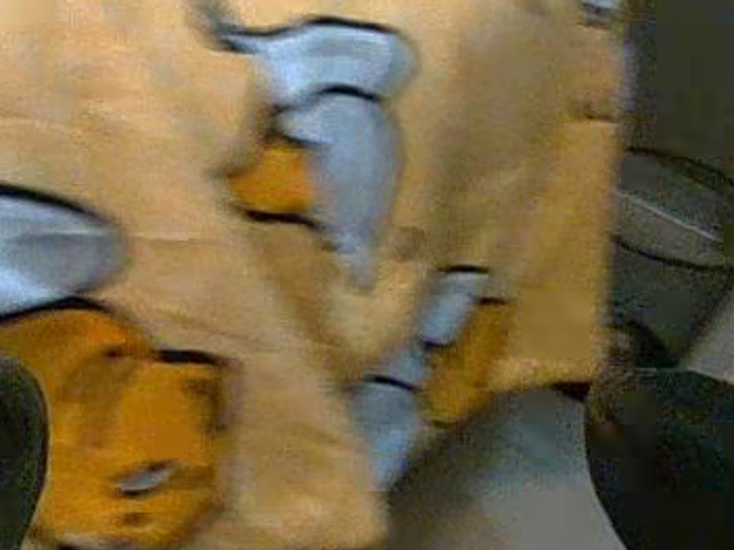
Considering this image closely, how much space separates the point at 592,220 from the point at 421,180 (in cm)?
27.0

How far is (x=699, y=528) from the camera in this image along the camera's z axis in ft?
0.28

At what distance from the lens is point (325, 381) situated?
0.39 meters

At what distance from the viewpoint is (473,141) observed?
57.4 centimetres

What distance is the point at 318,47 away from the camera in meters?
0.46

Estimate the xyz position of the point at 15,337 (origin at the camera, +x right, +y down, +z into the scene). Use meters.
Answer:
(-0.141, 0.025, 0.325)

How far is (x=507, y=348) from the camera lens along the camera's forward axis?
768 millimetres

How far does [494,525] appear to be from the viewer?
3.055ft

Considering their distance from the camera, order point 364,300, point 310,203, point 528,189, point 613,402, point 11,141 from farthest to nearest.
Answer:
point 528,189 → point 364,300 → point 310,203 → point 11,141 → point 613,402

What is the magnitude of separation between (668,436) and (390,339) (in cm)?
41.9

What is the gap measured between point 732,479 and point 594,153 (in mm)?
663

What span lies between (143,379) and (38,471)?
9.95 inches

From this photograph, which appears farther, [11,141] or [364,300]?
[364,300]

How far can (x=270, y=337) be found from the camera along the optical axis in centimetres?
36.5

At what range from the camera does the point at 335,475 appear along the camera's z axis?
397 mm

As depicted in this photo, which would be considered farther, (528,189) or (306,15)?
(528,189)

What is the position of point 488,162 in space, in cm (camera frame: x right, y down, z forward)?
(8.1, -7.8, 60.9)
